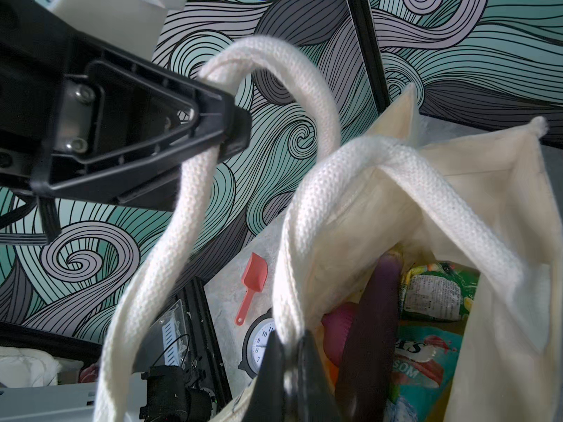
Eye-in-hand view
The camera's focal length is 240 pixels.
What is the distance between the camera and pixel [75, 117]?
102 millimetres
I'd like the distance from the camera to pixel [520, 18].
345 millimetres
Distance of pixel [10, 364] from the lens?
508 millimetres
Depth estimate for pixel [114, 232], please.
548 millimetres
